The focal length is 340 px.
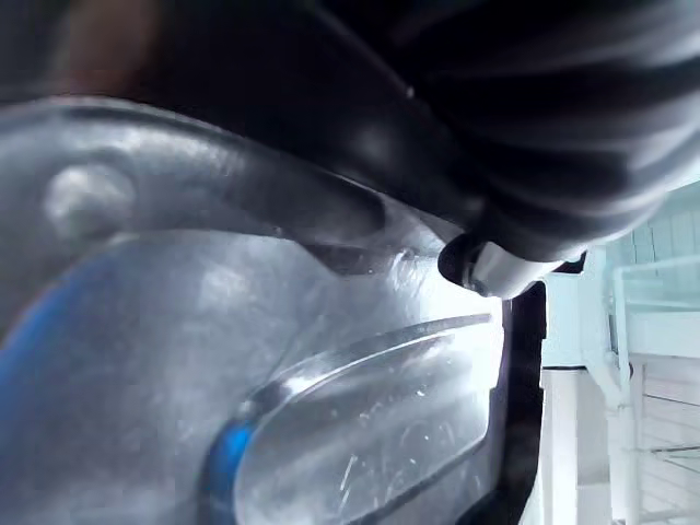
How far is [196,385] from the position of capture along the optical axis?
0.226 ft

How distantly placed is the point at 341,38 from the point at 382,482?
13.5cm

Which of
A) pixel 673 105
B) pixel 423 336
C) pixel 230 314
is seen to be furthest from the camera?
pixel 423 336

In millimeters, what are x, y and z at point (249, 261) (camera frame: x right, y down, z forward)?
(-24, -4, 78)

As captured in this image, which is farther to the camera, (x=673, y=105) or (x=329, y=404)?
(x=329, y=404)

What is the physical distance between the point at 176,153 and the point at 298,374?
0.056 metres

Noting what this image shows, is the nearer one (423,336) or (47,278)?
(47,278)

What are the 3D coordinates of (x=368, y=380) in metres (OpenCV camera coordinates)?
(0.003, 0.030, 0.104)

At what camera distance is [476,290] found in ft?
0.388

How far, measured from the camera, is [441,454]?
14.0 centimetres

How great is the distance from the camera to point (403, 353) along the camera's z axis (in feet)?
0.377

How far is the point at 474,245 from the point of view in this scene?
105mm

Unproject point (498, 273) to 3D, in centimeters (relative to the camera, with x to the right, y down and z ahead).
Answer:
(4.2, -0.2, 10.1)

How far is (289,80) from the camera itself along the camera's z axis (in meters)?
0.067

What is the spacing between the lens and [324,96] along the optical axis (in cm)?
7.1

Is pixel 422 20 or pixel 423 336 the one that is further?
pixel 423 336

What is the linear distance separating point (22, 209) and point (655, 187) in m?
0.105

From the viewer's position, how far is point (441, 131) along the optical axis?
0.079m

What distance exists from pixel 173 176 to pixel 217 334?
0.033 metres

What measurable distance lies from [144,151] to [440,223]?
80mm

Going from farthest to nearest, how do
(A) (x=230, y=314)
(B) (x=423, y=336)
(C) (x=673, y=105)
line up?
(B) (x=423, y=336), (A) (x=230, y=314), (C) (x=673, y=105)

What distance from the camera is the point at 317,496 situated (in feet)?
0.340
